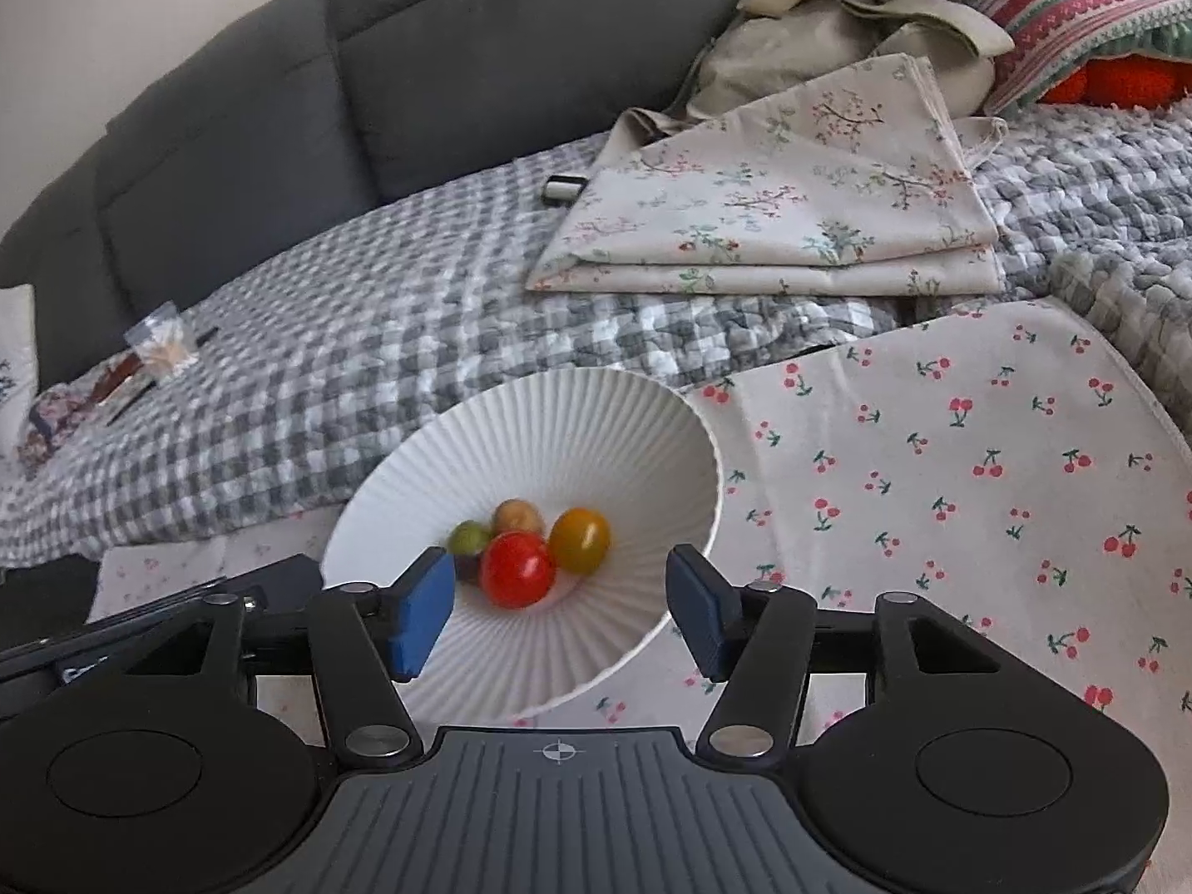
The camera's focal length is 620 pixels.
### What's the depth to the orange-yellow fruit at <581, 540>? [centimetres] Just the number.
28.9

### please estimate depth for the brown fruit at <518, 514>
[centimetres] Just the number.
31.5

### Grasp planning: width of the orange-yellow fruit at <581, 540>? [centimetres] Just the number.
2.9

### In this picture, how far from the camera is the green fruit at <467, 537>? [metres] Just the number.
0.313

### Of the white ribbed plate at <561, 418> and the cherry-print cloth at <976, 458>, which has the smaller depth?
cherry-print cloth

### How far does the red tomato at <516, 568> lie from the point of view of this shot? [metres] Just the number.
0.282

